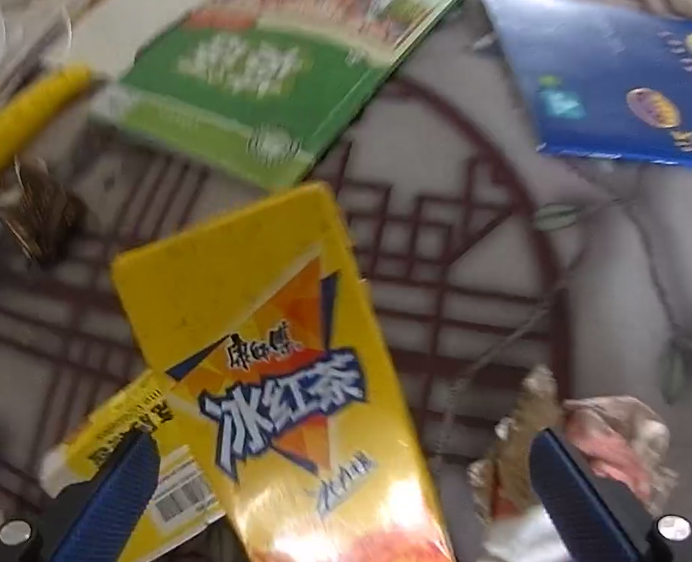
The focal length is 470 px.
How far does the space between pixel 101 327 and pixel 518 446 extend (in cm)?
20.0

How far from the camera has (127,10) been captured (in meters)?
0.358

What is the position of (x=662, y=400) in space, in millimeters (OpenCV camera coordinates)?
(145, 53, 172)

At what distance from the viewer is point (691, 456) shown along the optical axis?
158 mm

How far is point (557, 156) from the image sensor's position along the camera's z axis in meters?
0.238

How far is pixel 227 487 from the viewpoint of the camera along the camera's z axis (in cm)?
11.0

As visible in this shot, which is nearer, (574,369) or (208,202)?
(574,369)

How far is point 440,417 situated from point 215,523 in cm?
10.4

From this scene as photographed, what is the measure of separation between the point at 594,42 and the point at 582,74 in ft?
0.165

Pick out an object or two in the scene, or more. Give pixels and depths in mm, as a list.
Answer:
- yellow iced-tea carton (302, 416): 110 mm
- green book (258, 77): 271 mm

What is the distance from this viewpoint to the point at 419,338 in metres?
0.199

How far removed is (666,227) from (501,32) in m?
0.174

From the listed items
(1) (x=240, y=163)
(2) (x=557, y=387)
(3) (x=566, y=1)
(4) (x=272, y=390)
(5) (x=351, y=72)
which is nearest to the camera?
(4) (x=272, y=390)

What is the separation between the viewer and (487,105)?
0.260 m

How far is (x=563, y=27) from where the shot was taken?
11.21 inches

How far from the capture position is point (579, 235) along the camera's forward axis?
0.704ft

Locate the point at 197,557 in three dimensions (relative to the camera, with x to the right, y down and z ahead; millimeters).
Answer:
(-62, 114, 162)

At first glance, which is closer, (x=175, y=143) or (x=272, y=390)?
(x=272, y=390)
